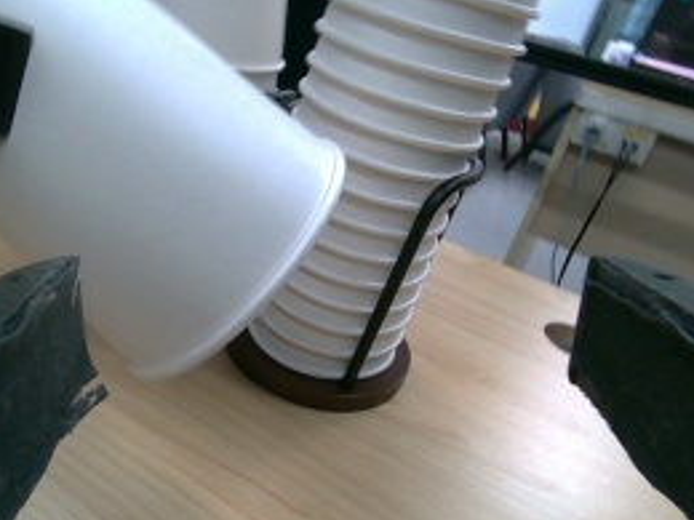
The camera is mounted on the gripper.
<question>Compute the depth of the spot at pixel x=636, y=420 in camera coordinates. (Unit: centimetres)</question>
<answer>8.7 centimetres</answer>
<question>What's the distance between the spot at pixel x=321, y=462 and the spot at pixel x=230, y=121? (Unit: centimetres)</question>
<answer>17.6 centimetres</answer>
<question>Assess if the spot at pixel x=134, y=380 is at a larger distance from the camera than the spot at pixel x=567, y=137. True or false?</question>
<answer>False</answer>
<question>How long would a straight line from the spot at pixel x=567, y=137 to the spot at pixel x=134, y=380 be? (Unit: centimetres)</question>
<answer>145.5 centimetres</answer>
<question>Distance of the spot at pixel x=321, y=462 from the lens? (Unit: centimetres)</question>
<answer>26.0 centimetres</answer>
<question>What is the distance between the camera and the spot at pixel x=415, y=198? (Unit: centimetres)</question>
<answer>25.2 centimetres</answer>
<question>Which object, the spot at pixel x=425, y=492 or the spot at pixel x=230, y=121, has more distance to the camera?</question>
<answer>The spot at pixel x=425, y=492</answer>
